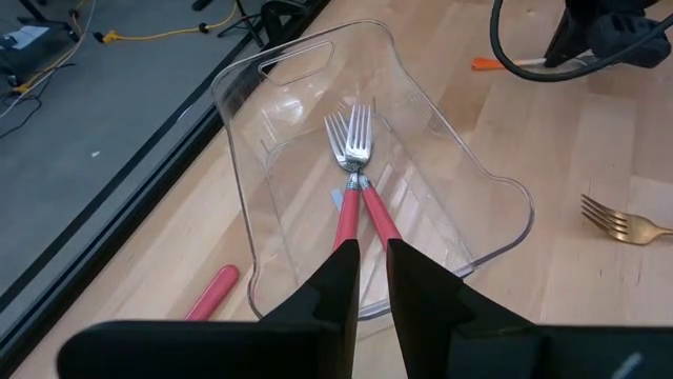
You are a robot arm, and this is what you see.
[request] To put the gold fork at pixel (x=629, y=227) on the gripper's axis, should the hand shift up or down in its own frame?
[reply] Down.
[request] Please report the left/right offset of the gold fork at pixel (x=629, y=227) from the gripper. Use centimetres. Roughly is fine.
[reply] 22 centimetres right.
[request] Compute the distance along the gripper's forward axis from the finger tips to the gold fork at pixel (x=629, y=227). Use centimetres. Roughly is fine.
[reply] Roughly 15 centimetres.
